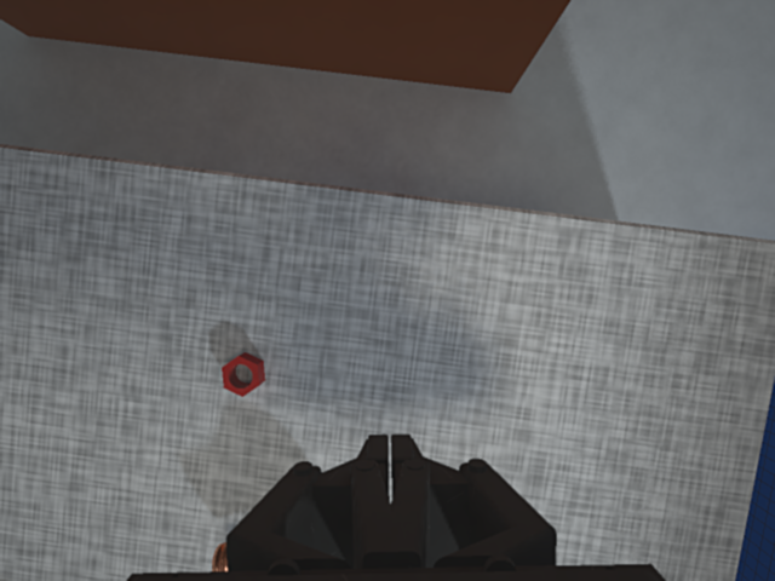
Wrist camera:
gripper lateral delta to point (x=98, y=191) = 131 mm left
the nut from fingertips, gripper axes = 69 mm left / 8 mm up / 64 mm forward
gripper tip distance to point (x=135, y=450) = 140 mm
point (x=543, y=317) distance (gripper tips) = 101 mm
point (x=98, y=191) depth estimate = 186 mm
